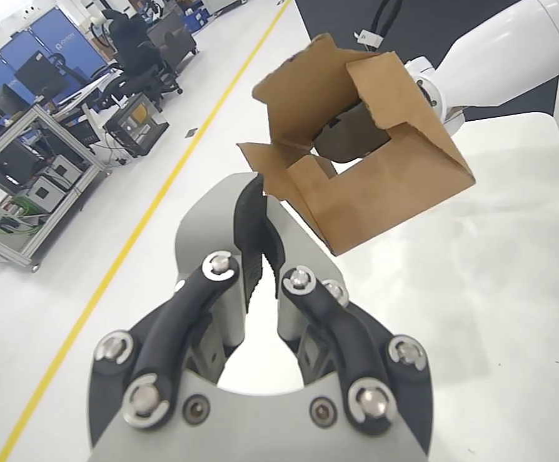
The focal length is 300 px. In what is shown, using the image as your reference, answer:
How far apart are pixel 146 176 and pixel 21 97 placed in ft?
5.644

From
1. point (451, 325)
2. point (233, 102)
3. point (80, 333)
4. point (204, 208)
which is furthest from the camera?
point (233, 102)

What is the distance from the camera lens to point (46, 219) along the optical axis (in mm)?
2528

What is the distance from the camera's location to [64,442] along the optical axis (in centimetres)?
137.1

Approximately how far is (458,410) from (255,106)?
2407 mm

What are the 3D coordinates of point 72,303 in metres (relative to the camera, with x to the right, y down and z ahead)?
(-1.402, 0.500, 1.948)

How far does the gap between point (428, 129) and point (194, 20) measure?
22.051ft

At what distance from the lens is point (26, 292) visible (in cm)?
232.7

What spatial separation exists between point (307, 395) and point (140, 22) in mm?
4574

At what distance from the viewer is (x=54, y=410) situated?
1497 millimetres

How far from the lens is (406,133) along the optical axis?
0.500 ft

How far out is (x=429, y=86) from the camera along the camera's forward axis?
0.973 ft

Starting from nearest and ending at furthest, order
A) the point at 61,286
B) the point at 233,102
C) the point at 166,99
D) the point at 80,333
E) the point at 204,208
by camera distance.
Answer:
the point at 204,208 → the point at 80,333 → the point at 61,286 → the point at 233,102 → the point at 166,99

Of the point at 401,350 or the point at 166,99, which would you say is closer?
the point at 401,350

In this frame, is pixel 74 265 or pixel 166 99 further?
pixel 166 99

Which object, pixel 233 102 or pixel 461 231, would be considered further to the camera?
pixel 233 102

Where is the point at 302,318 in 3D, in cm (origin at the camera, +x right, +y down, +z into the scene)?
(0.6, 2.4, 8.4)

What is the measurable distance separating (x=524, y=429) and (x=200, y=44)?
550.5cm

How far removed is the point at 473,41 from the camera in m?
0.292

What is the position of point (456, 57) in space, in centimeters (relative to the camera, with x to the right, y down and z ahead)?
(18.9, -18.3, 30.3)

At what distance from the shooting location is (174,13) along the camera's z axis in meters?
3.891

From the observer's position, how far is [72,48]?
5839mm

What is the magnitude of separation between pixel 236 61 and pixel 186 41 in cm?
142.5
